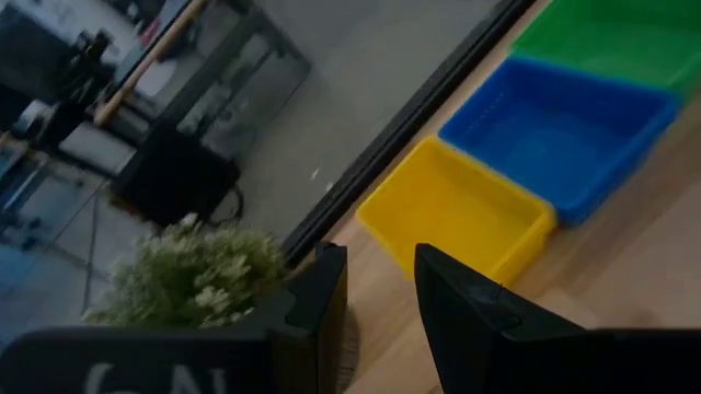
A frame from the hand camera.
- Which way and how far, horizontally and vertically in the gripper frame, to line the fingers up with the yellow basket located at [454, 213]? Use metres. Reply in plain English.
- To line the gripper up with the yellow basket located at [454, 213] in its own frame, it should move 0.098 m to the right and 0.089 m down.
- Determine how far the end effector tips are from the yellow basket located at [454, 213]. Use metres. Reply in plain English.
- The distance separating the yellow basket located at [454, 213] from the fingertips is 0.293 m.
